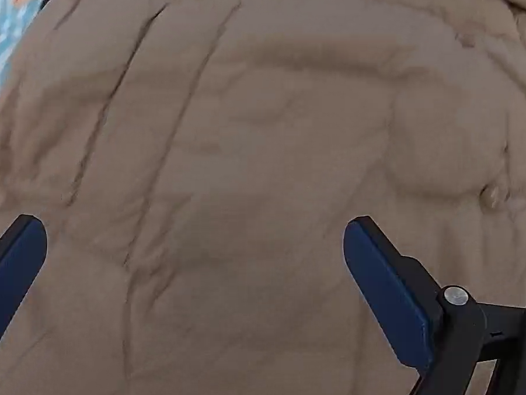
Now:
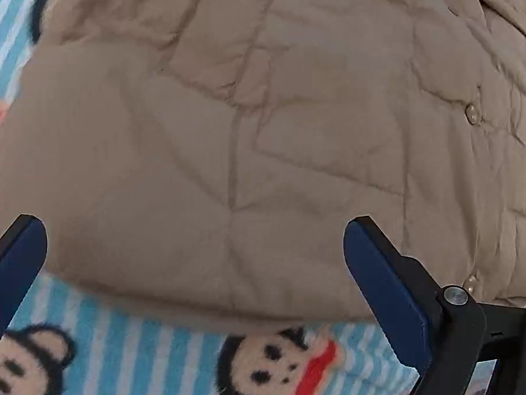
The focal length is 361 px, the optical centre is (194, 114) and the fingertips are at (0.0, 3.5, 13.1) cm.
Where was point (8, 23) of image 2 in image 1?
out of view
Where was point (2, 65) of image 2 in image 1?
out of view
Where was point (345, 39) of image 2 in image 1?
[275, 160]
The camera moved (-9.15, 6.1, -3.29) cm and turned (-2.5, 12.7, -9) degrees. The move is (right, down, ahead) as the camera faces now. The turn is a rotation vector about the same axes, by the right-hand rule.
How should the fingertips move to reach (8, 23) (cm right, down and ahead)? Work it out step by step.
Match in image 1: out of view, so can't triangulate
Depth ≈ 19.2 cm
Right of the camera ≈ -11.2 cm
Down from the camera ≈ -5.5 cm
Offset = (right, down, depth) - fingertips = (-11.2, -5.5, 19.2) - (0.0, 3.5, 13.1) = (-11.2, -9.0, 6.1) cm
Would closing now pinch that exact spot? no
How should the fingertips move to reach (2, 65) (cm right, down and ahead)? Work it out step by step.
Match in image 1: out of view, so can't triangulate
Depth ≈ 18.4 cm
Right of the camera ≈ -11.0 cm
Down from the camera ≈ -2.8 cm
Offset = (right, down, depth) - fingertips = (-11.0, -2.8, 18.4) - (0.0, 3.5, 13.1) = (-11.0, -6.3, 5.3) cm
Would closing now pinch that exact spot? no
